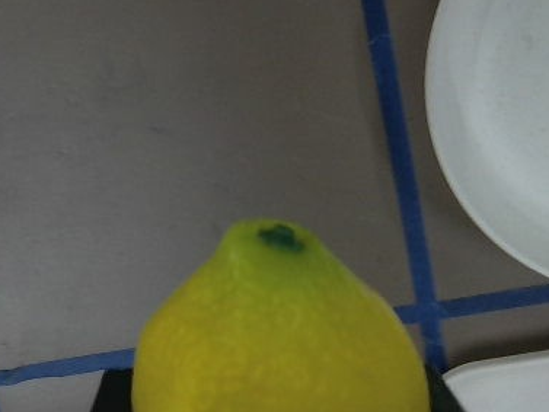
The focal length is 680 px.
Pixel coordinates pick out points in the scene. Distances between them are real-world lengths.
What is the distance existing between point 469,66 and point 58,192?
199 mm

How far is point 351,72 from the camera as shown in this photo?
304 millimetres

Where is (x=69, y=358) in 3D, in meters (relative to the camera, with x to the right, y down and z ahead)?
(-0.107, 0.080, 0.353)

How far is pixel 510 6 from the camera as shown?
0.956 feet

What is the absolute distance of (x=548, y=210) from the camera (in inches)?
12.50

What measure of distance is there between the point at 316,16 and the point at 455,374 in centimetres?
18.7

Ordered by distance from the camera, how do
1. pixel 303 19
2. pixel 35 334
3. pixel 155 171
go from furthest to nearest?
pixel 35 334, pixel 155 171, pixel 303 19

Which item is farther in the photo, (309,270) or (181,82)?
(181,82)

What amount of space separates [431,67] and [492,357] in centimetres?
15.6

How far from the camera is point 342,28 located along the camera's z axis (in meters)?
0.30

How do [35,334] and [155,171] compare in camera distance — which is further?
[35,334]

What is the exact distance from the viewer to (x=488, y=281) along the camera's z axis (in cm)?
33.7

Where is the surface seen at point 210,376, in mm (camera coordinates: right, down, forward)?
(-12, 32, 127)

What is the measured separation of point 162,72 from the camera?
304 millimetres

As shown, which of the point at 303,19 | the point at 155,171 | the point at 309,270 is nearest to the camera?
the point at 309,270

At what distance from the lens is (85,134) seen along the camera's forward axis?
0.31m

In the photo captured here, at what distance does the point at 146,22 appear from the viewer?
0.30 meters

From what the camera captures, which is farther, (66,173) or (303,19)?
(66,173)

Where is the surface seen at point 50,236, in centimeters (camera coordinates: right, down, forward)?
(-11.1, 1.5, 33.0)

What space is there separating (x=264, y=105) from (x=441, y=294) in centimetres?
12.7

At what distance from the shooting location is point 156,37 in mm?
299

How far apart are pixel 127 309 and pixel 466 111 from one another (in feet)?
0.62

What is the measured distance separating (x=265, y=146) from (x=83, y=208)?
0.310ft
